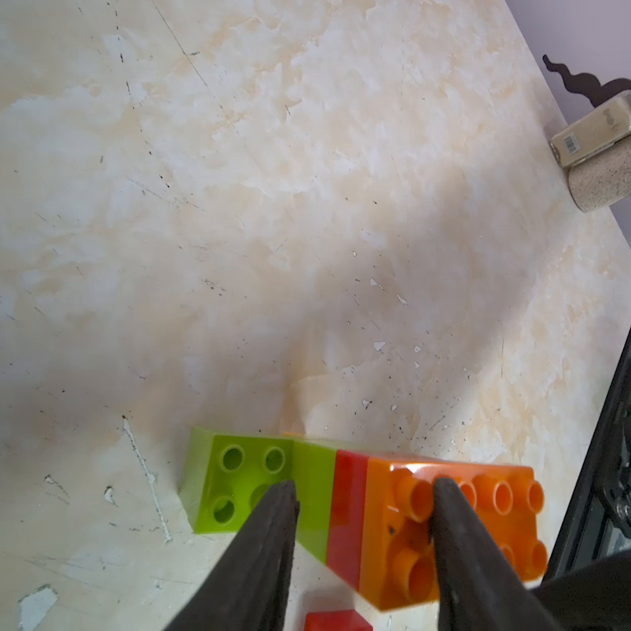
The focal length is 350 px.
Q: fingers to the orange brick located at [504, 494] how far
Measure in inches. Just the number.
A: 1.8
